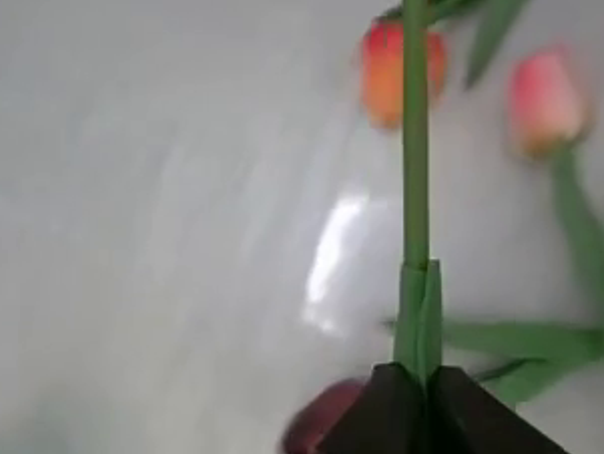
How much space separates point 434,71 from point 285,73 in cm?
7.3

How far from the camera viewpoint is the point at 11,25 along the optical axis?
14.00 inches

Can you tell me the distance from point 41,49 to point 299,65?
13.5cm

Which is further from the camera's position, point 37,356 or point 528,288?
point 37,356

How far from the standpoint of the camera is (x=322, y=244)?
0.31m

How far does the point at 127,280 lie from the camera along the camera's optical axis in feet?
1.08

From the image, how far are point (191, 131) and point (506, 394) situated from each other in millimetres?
193

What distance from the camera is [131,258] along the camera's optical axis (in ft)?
1.08

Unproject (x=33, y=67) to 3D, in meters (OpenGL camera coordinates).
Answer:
(-0.135, 0.080, -0.351)

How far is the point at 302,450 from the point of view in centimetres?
25.9

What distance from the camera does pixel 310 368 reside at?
30.3cm

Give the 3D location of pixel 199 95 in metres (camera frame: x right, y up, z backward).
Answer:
(-0.049, 0.063, -0.328)

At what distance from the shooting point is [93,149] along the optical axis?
0.34 meters

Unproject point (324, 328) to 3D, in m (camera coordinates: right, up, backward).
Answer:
(0.011, -0.048, -0.303)

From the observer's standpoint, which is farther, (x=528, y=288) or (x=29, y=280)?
(x=29, y=280)

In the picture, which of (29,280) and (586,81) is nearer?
(586,81)

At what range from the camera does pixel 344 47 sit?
31.4 cm

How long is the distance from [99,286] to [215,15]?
0.14m

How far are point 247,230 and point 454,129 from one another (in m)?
0.11

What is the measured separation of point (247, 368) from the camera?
12.20 inches

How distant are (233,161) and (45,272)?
11.2 centimetres
